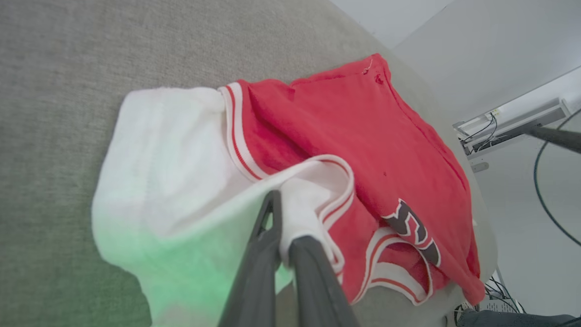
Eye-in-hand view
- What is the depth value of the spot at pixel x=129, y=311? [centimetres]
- Roughly 10.2cm from the viewpoint.
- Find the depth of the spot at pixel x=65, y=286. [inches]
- Roughly 3.6in.
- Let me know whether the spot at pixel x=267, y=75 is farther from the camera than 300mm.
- no
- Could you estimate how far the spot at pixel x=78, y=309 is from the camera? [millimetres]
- 92mm or so.
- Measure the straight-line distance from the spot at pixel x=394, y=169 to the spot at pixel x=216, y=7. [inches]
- About 8.3in.
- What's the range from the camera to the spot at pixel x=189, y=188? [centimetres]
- Roughly 11.3cm.
